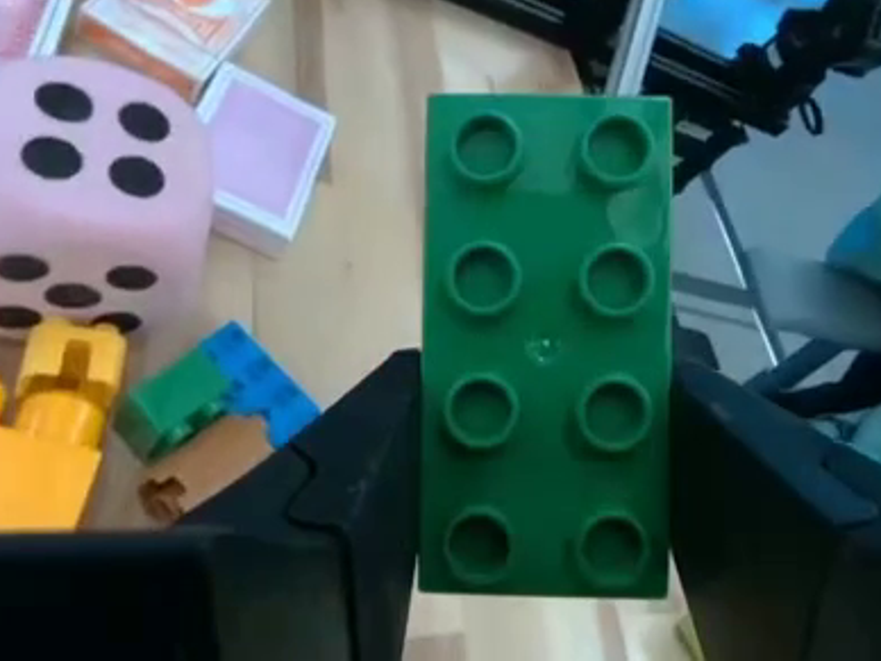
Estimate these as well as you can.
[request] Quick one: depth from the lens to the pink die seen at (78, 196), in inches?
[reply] Roughly 9.1 in from the viewpoint.
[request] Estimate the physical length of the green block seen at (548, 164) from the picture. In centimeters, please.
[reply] Looks like 6.2 cm.
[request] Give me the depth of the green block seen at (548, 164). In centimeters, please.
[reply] 9.4 cm, roughly.
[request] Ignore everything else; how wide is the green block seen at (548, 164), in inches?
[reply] It measures about 1.2 in.
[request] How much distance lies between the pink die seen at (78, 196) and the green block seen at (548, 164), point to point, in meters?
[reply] Best guess: 0.192 m.
